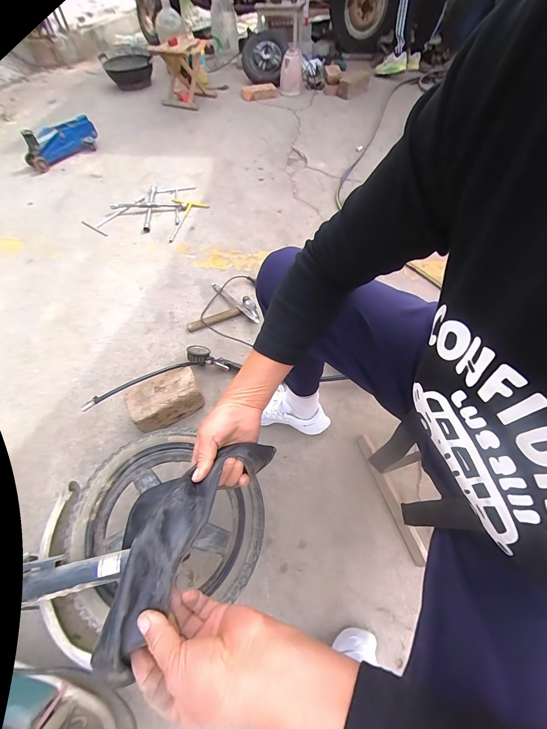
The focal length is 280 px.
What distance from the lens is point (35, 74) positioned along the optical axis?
5.508 feet

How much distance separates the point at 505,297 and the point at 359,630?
70.0 cm

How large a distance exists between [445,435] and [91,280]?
4.006 ft

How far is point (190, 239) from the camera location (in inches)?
47.46

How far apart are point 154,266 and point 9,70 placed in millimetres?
1765

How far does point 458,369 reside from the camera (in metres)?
0.210

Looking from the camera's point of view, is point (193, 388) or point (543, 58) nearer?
point (543, 58)

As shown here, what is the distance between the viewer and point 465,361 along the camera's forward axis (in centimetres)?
20.3

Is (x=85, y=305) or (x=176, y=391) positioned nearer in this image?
(x=176, y=391)

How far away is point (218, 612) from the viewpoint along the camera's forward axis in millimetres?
273

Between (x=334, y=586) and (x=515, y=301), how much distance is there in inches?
28.02

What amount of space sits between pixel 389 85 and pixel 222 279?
2155 millimetres

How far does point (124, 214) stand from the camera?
48.58 inches

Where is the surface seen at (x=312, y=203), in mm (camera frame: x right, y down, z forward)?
(192, -790, 1380)

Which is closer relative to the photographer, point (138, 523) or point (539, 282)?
point (539, 282)

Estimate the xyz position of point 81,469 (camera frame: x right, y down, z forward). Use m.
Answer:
(-0.515, 0.282, 0.754)

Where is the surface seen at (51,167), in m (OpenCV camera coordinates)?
(-1.057, -0.940, 1.339)

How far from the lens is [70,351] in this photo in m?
0.910

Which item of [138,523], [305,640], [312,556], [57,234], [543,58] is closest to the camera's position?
[543,58]

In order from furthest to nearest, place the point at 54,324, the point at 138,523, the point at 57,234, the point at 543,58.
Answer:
the point at 57,234, the point at 54,324, the point at 138,523, the point at 543,58

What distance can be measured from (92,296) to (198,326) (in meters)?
0.422

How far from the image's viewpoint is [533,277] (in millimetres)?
153

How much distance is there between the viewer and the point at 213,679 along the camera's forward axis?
204 millimetres
